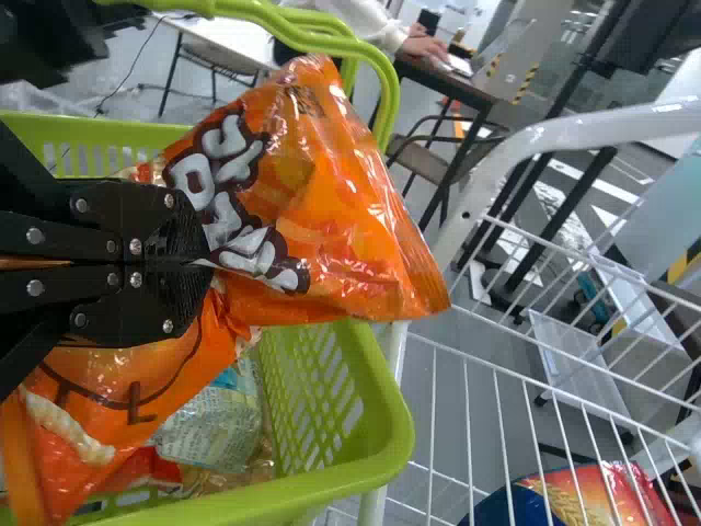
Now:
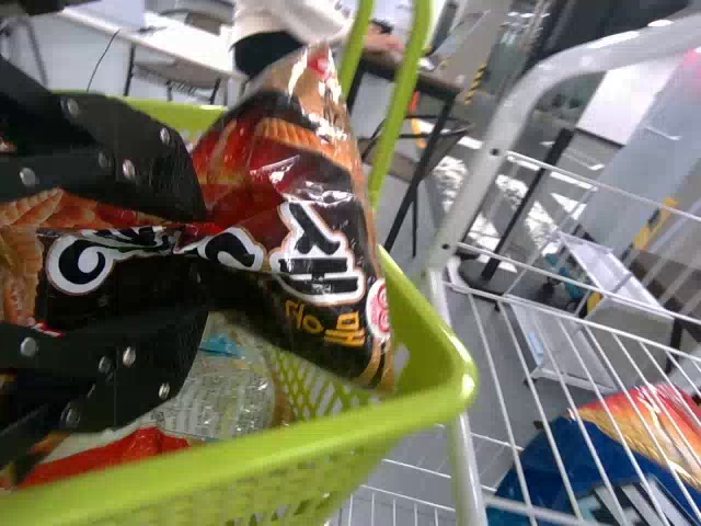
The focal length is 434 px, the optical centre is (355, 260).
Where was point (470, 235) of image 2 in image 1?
[498, 242]
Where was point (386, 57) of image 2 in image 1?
[425, 61]
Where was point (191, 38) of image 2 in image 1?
[230, 27]
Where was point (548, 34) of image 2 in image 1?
[600, 45]
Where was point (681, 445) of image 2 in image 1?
out of view
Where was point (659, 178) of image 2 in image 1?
out of view
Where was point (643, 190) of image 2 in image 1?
[686, 216]
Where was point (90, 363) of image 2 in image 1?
on the gripper
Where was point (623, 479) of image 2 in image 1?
out of view
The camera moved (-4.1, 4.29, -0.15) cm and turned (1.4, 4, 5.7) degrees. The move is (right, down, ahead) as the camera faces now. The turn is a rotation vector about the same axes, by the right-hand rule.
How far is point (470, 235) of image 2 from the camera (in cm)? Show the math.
Match in image 1: (498, 242)
Lens distortion: small
With the camera's turn undone = (498, 242) rotated by (-1.4, -4, -5.7) degrees = (463, 241)
Parallax in x = 463 - 470 = -7 px, too small to triangulate
Depth by eye: about 283.1 cm
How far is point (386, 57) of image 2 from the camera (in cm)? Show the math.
Match in image 1: (425, 61)
Lens distortion: small
With the camera's turn undone = (425, 61) rotated by (-1.4, -4, -5.7) degrees = (375, 71)
Parallax in y = 71 - 57 = 14 px
Pixels from centre = 71 - 260 = -189 px
Depth = (focal length * move down - pixels from centre * move ahead) / parallax = (434 * 4.29 - (-189) * (-0.15)) / 14 = (1861.86 - 28.35) / 14 = 1833.51 / 14 = 131.0 cm
